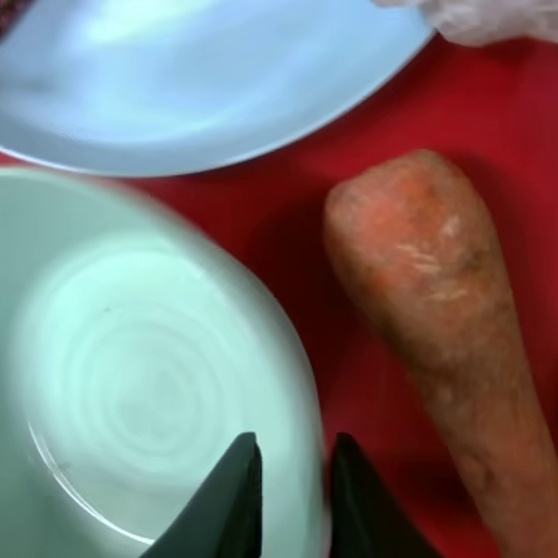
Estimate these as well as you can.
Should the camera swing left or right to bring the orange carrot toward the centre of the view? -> right
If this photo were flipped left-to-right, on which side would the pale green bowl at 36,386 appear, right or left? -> right
